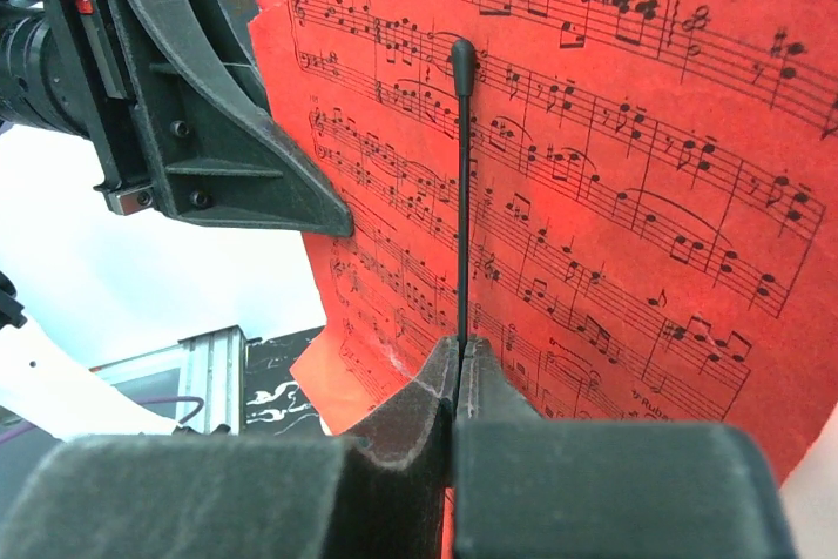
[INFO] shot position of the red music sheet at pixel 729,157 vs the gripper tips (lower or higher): higher
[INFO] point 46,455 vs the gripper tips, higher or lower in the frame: lower
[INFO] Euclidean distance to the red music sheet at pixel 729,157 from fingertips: 87 mm
